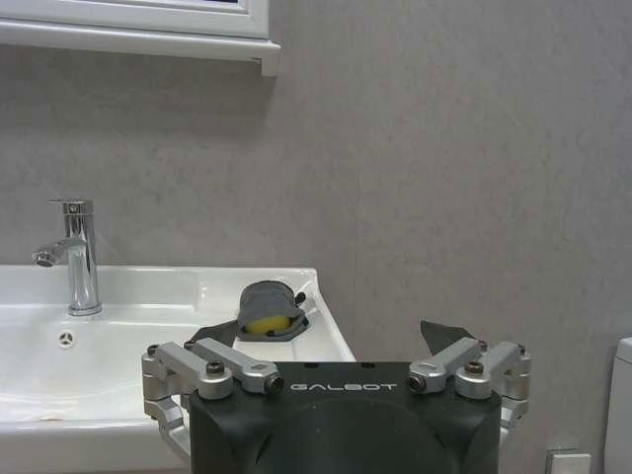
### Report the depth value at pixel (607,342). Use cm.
86.1 cm.

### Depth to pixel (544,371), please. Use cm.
85.2 cm.

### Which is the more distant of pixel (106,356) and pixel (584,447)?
Pixel (584,447).

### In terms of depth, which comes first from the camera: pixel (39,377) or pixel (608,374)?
Pixel (39,377).

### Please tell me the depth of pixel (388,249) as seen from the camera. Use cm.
78.4 cm.

